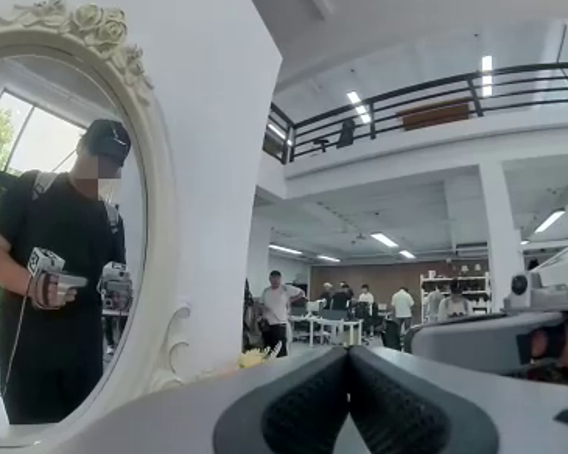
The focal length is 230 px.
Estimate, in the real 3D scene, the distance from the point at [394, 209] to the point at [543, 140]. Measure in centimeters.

Approximately 206.6 centimeters.

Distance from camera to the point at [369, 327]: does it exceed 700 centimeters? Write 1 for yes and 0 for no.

0

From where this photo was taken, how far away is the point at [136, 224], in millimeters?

Looks like 401 millimeters.

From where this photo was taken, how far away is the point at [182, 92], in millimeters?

Looks like 463 millimeters.

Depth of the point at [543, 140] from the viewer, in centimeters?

The camera is 116.9 centimeters from the point at [543, 140].

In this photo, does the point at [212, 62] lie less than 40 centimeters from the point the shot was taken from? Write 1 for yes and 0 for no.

0

